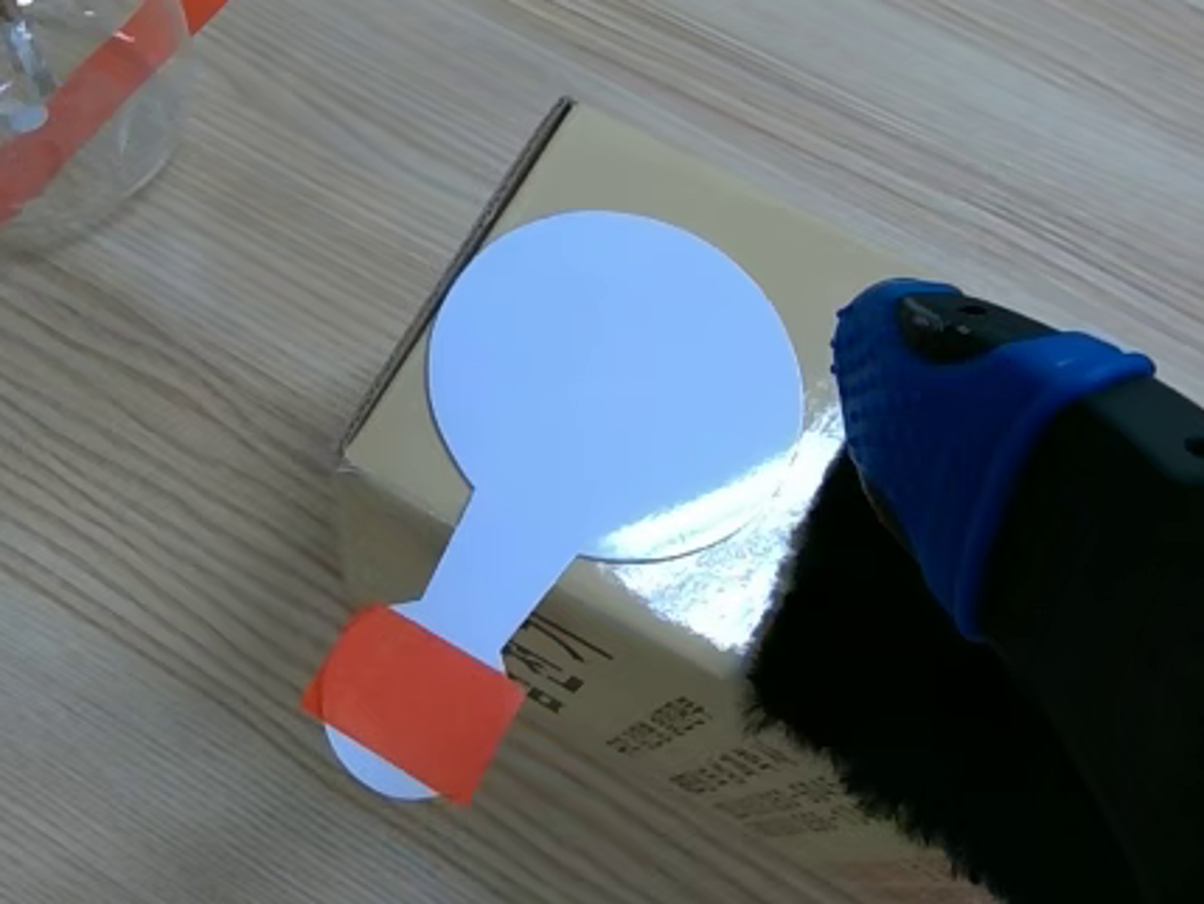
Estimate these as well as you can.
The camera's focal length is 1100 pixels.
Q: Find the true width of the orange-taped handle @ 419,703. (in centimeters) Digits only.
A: 2.1
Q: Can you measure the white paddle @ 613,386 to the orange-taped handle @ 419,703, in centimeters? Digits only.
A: 6.5
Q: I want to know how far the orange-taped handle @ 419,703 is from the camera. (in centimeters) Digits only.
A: 17.1
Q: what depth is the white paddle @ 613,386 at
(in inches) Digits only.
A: 7.9
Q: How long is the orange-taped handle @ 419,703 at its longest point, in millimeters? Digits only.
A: 30
